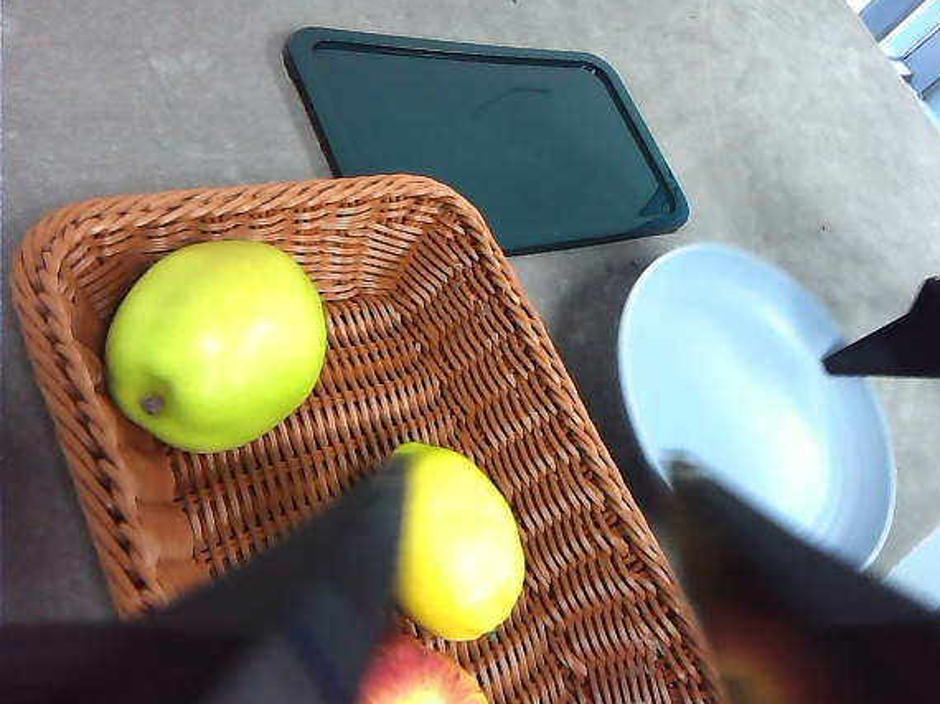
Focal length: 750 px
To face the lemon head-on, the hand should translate 3.0 centimeters to the left and 10.7 centimeters down.
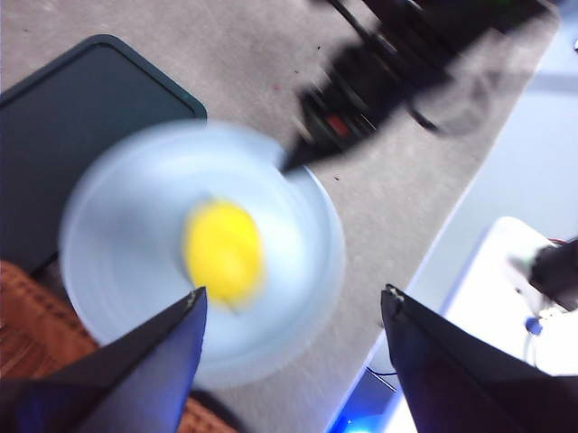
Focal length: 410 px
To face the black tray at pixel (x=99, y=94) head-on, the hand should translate 20.4 centimeters to the left and 4.1 centimeters up.
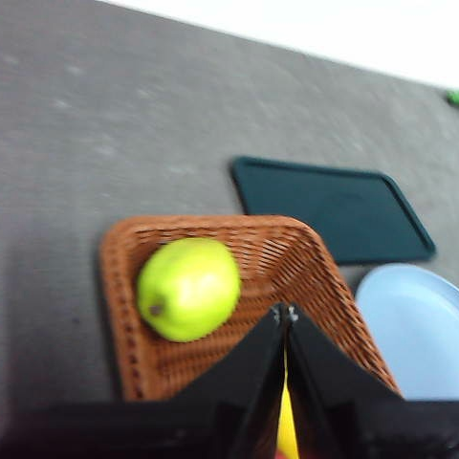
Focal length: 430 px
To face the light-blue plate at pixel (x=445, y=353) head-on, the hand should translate 17.4 centimeters to the right and 22.0 centimeters down.
